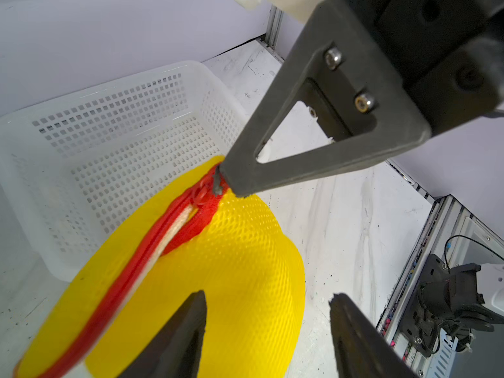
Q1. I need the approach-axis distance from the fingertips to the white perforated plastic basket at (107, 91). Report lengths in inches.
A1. around 13.5 in

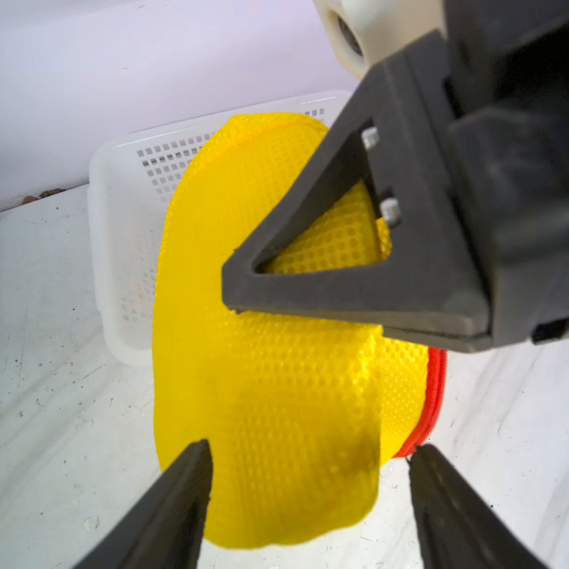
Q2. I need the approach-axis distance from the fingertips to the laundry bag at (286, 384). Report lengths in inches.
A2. around 0.7 in

